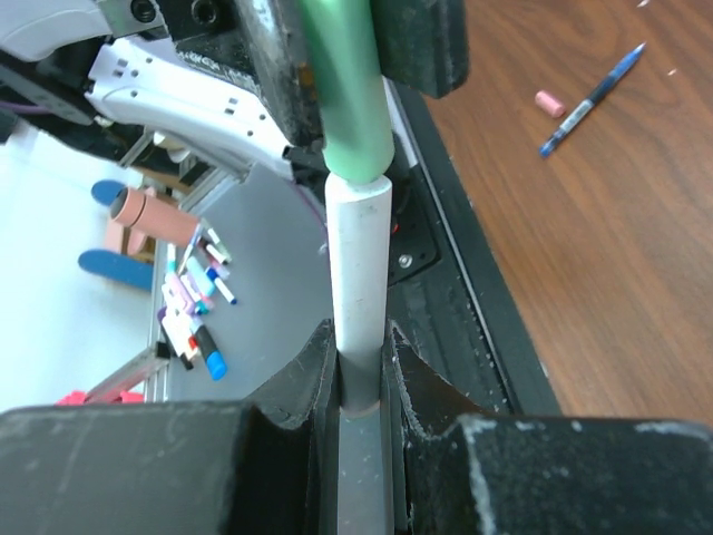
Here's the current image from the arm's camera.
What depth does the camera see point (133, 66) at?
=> 38.5 centimeters.
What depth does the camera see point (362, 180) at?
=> 8.4 centimeters.
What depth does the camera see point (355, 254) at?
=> 9.6 centimeters.
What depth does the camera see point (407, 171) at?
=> 51.0 centimeters.
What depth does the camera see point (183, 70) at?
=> 38.9 centimeters.
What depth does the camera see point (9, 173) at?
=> 223.9 centimeters.
